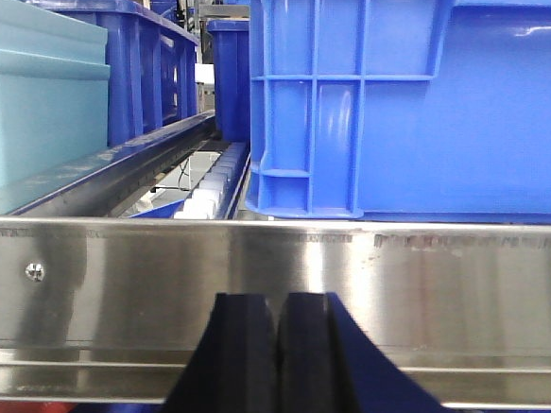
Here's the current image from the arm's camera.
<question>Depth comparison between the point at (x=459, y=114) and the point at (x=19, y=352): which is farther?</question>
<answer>The point at (x=459, y=114) lies farther out.</answer>
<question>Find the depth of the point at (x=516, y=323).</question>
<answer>Estimated at 9.1 inches.</answer>
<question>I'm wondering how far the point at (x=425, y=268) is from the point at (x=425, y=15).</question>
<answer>It comes to 5.3 inches.</answer>
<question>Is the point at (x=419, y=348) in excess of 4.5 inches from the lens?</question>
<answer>yes</answer>
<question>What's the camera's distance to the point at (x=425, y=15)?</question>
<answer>Somewhere near 9.8 inches.</answer>
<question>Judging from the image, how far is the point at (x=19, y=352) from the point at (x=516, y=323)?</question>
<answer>The distance is about 9.6 inches.</answer>
